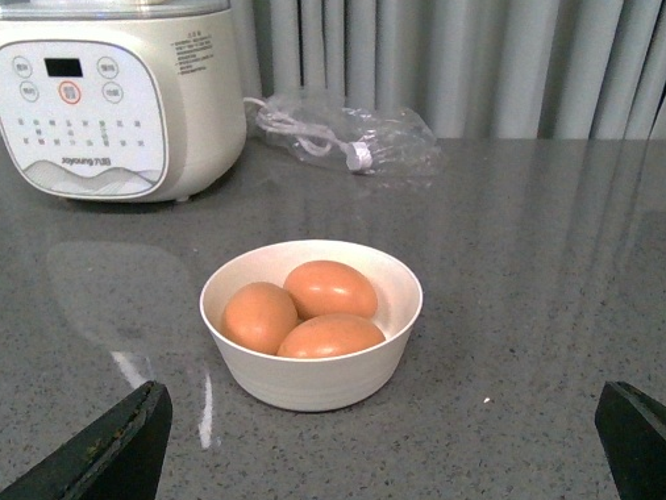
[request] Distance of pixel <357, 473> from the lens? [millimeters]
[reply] It's about 228 millimeters away.
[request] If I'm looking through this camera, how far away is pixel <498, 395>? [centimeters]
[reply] 27.1 centimeters from the camera.
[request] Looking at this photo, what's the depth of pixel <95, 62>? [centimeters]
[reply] Pixel <95, 62> sits about 40.5 centimeters away.
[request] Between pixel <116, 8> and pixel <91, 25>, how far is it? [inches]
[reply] Just about 1.1 inches.
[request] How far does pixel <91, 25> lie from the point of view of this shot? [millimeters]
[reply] Approximately 399 millimeters.
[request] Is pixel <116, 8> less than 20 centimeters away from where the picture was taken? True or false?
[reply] False.
